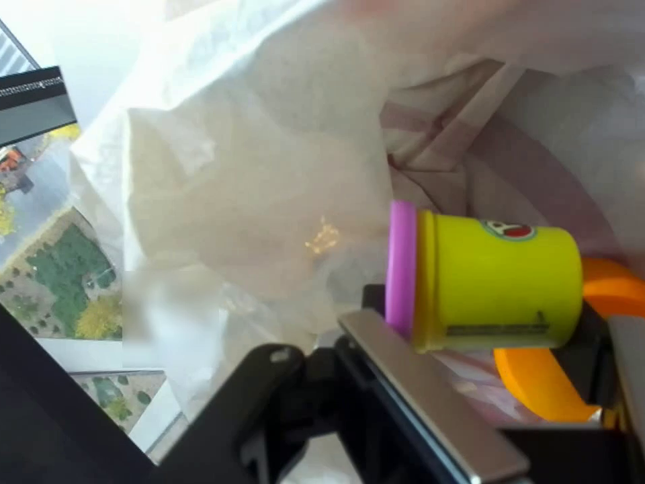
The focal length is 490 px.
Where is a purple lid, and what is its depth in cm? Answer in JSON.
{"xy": [402, 219], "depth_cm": 13.4}
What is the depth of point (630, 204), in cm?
21.0
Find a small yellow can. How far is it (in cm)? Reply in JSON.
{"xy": [482, 274], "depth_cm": 13.6}
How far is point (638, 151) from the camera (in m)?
0.20
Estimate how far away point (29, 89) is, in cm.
91.0
